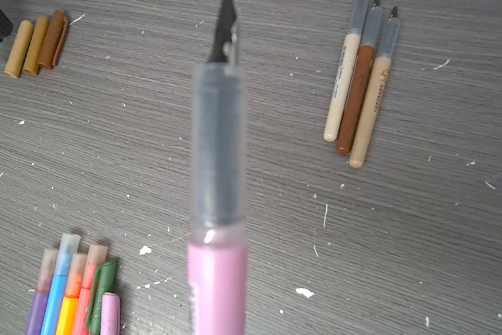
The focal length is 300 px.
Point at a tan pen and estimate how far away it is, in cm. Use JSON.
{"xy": [392, 28], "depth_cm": 23.4}
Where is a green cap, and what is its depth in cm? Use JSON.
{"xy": [106, 271], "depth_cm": 26.2}
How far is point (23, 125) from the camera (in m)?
0.329
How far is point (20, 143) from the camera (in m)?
0.326
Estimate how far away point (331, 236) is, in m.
0.232
